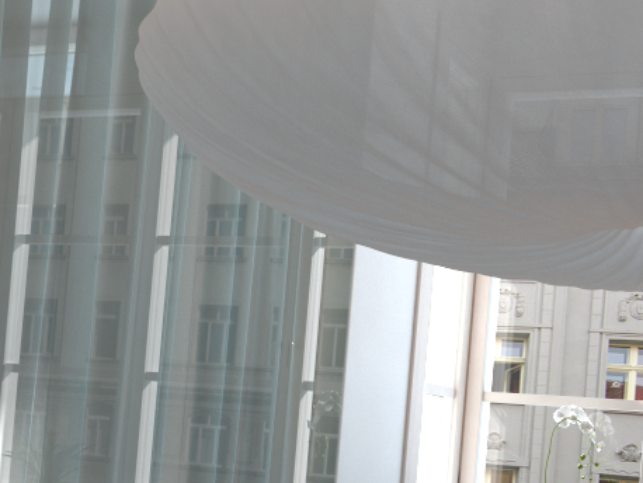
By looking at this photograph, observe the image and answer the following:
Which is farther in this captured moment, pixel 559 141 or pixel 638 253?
pixel 638 253

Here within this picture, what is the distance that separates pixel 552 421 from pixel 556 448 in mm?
1392

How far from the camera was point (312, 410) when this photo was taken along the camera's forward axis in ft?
10.6

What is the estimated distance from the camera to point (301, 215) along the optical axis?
1812 mm

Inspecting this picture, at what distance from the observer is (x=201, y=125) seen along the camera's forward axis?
1.57 metres

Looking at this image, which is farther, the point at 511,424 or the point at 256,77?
the point at 511,424

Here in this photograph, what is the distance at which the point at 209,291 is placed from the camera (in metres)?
2.81

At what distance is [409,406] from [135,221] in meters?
1.49

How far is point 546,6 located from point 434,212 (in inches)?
18.6

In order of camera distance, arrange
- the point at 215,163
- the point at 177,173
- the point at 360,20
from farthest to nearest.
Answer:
the point at 177,173 > the point at 215,163 > the point at 360,20

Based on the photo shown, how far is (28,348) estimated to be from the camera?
2.27 m

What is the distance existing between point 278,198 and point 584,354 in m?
62.0

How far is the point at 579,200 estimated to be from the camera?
1401 mm

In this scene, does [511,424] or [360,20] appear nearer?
[360,20]

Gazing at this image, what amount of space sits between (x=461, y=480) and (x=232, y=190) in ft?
5.66

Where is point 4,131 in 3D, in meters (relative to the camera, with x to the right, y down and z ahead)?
(-0.54, -0.18, 2.24)

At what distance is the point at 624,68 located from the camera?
3.76 ft

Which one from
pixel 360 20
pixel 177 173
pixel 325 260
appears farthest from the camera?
pixel 325 260

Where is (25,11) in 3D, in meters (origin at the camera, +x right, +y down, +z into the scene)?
(-0.51, -0.39, 2.30)

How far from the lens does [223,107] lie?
58.1 inches

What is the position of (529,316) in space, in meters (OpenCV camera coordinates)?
(10.78, 3.82, 63.92)

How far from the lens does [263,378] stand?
302 centimetres

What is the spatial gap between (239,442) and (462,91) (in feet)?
5.99
